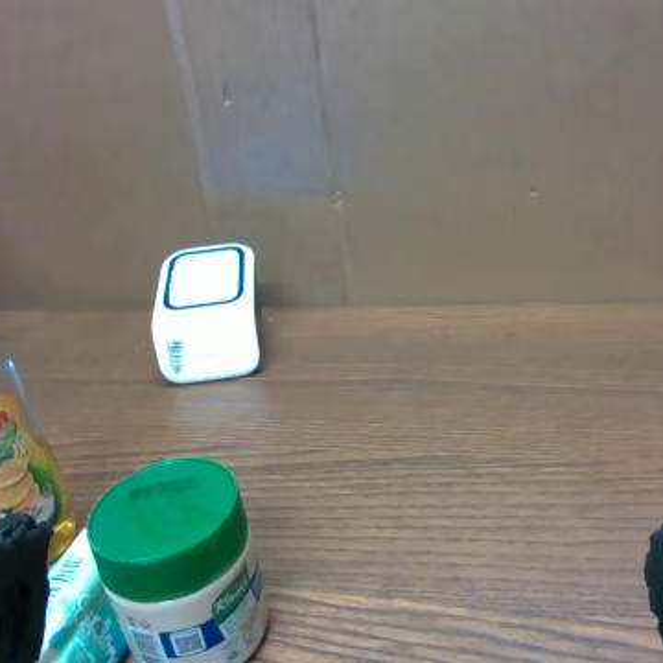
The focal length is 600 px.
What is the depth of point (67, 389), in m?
0.546
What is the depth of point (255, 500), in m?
0.386
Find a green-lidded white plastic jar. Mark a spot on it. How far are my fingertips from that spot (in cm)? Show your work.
Where the fingertips would meet: at (361, 548), depth ~ 9.5 cm
Green-lidded white plastic jar: at (170, 525), depth ~ 25.1 cm
Ahead = object depth - fingertip depth = 25.1 - 9.5 = 15.6 cm
Right of the fingertips ~ -8.1 cm
Down from the fingertips ~ 4.8 cm
Total distance = sqrt(ahead**2 + right**2 + down**2) = sqrt(15.6**2 + (-8.1)**2 + 4.8**2) = 18.2 cm
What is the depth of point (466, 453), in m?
0.405
